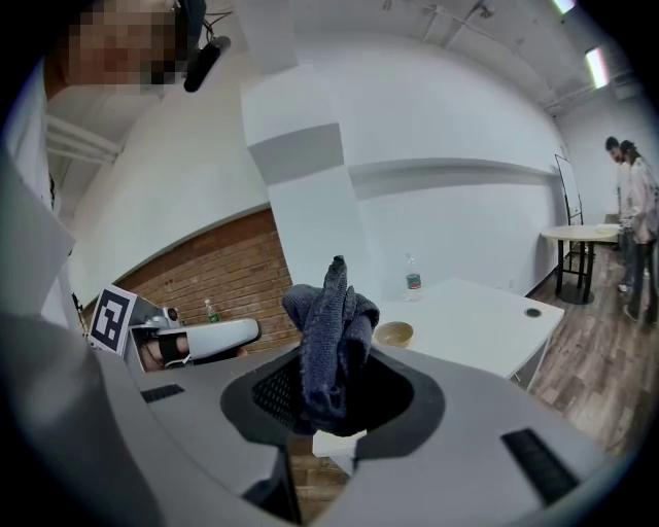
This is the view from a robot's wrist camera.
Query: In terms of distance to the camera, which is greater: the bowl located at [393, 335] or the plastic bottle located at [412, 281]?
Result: The plastic bottle is further away.
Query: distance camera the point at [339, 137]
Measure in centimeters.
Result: Approximately 61.9 cm.
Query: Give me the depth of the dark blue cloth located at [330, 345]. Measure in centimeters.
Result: Maybe 7.6 cm.
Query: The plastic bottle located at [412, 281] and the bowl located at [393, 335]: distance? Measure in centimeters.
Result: That's roughly 30.5 cm.
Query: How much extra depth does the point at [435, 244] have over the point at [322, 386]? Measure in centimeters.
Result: The point at [435, 244] is 92.0 cm farther back.
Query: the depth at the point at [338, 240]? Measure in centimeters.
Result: Close to 77.2 cm.
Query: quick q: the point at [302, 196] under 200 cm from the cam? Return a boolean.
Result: True
